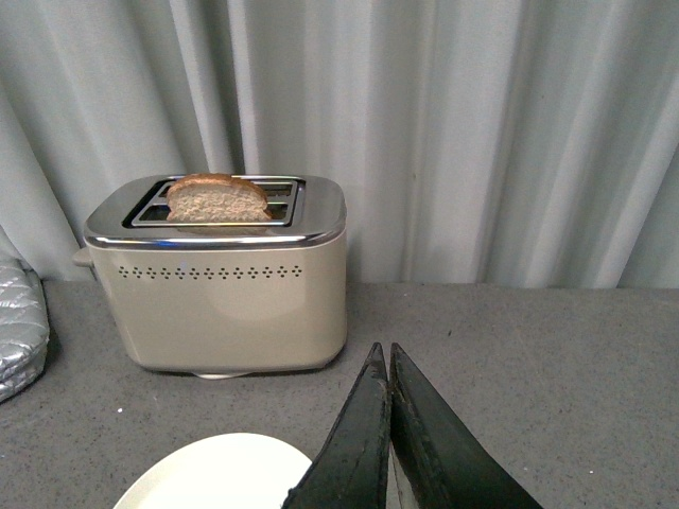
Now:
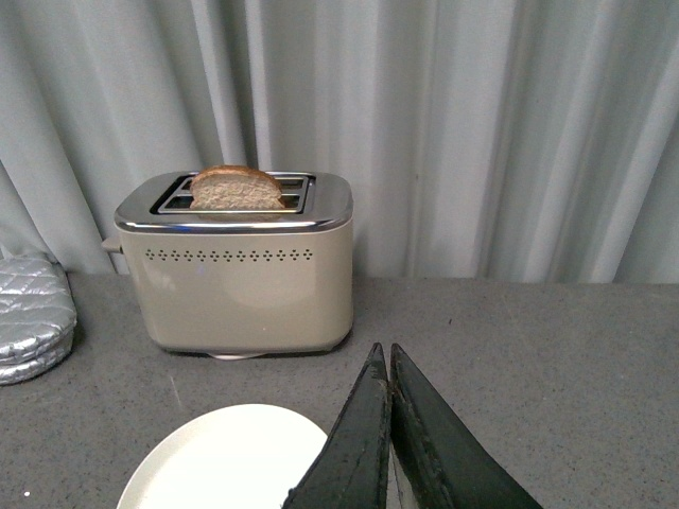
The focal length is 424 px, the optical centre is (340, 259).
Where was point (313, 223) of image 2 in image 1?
[302, 237]
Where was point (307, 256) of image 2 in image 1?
[296, 272]
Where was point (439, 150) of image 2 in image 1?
[438, 149]
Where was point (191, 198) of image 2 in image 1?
[168, 209]
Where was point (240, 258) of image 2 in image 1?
[222, 275]
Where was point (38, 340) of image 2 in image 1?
[5, 363]
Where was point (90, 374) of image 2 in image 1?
[64, 397]
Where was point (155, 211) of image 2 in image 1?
[128, 224]
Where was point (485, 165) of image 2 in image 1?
[487, 167]
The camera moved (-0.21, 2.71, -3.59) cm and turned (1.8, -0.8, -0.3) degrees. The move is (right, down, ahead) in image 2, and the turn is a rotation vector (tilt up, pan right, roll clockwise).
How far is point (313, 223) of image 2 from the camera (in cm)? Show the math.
Same point in image 1: (302, 237)
Lens distortion: small
With the camera's turn undone = (302, 237) rotated by (-1.8, 0.8, 0.3) degrees = (308, 250)
Disparity in y = 250 - 223 = 27 px
Pixels from centre = 250 - 259 = -9 px
Depth = (focal length × move down - pixels from centre × move ahead) / disparity = (424 × 2.71 - (-9) × (-3.59)) / 27 = (1149.04 - 32.31) / 27 = 1116.73 / 27 = 41.4 cm
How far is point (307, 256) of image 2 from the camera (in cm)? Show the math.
Same point in image 1: (296, 272)
Lens distortion: small
With the camera's turn undone = (296, 272) rotated by (-1.8, 0.8, 0.3) degrees = (302, 285)
Disparity in y = 285 - 256 = 29 px
Pixels from centre = 285 - 259 = 26 px
Depth = (focal length × move down - pixels from centre × move ahead) / disparity = (424 × 2.71 - 26 × (-3.59)) / 29 = (1149.04 - (-93.34)) / 29 = 1242.38 / 29 = 42.8 cm
